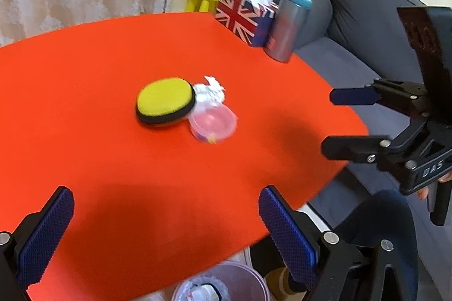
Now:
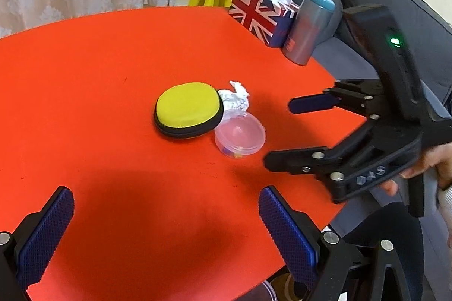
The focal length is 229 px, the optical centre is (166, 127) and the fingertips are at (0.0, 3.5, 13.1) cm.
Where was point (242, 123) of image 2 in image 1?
[216, 113]
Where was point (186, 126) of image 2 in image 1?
[161, 114]
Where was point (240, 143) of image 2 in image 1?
[213, 130]
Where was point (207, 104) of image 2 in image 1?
[179, 95]
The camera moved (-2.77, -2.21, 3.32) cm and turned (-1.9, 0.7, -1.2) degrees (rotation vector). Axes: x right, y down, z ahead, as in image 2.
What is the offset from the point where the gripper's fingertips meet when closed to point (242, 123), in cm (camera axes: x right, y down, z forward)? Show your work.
Match in image 1: (216, 113)
Lens distortion: too large to triangulate
Estimated depth ≈ 26.1 cm
Right of the camera ≈ 9.0 cm
Down from the camera ≈ -0.4 cm
Offset = (right, down, depth) - fingertips = (9.0, -0.4, 26.1) - (0.0, 3.5, 13.1) = (9.0, -3.9, 13.0) cm
Between the fingers? no
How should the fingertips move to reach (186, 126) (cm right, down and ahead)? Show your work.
Match in image 1: (161, 114)
Lens distortion: small
Corrected for the turn = (161, 114) rotated by (1.9, -0.7, 1.2) degrees = (159, 106)
Disparity in x = 159 - 186 = -27 px
Pixels from centre = 159 - 166 = -7 px
Depth = (focal length * move right - pixels from centre * move ahead) / disparity = (229 * (-2.77) - (-7) * 3.32) / (-27) = (-634.33 - (-23.24)) / (-27) = -611.09 / (-27) = 22.6 cm
Right of the camera = (x - centre x) * depth / focal length = (186 - 166) * 22.6 / 229 = 2.0 cm
Down from the camera = (y - centre y) * depth / focal length = (126 - 127) * 22.6 / 229 = -0.1 cm
Offset = (right, down, depth) - fingertips = (2.0, -0.1, 22.6) - (0.0, 3.5, 13.1) = (2.0, -3.6, 9.5) cm
Between the fingers? no
